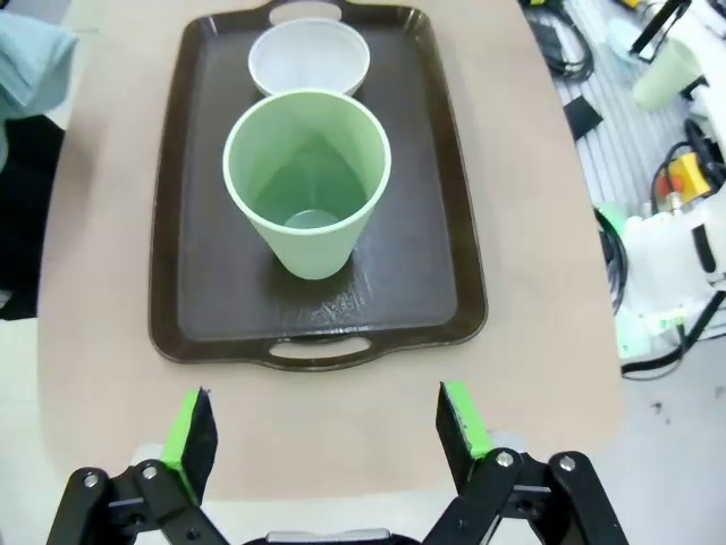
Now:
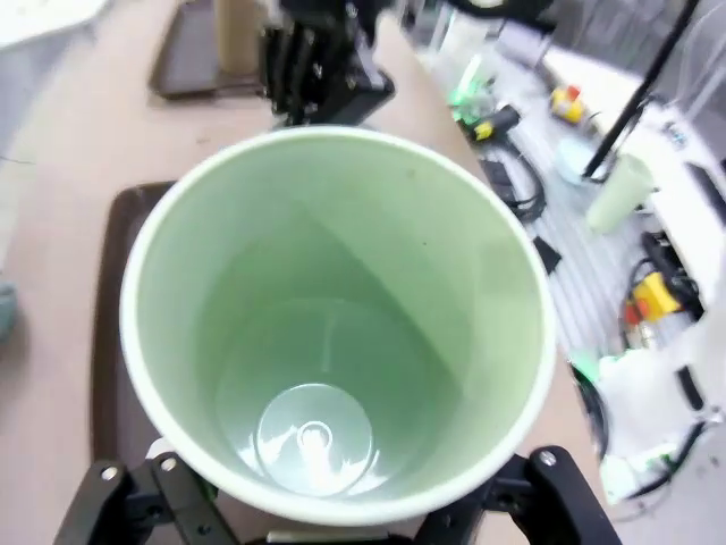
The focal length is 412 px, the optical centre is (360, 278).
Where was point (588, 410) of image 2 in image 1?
[610, 258]
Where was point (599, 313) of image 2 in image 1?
[634, 177]
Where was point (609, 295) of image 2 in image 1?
[646, 165]
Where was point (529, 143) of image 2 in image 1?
[583, 16]
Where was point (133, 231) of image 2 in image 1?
[203, 52]
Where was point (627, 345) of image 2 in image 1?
[656, 209]
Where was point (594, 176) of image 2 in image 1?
[644, 55]
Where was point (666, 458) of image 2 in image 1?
[681, 328]
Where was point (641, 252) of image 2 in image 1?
[682, 135]
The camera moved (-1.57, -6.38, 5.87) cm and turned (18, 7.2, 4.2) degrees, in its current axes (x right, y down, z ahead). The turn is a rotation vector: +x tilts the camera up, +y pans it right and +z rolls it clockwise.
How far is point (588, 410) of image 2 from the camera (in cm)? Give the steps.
In image 1: (610, 258)
Lens distortion: too large to triangulate
Estimated depth ≈ 47.8 cm
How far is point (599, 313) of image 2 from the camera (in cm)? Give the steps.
In image 1: (634, 177)
Lens distortion: too large to triangulate
Estimated depth ≈ 61.9 cm
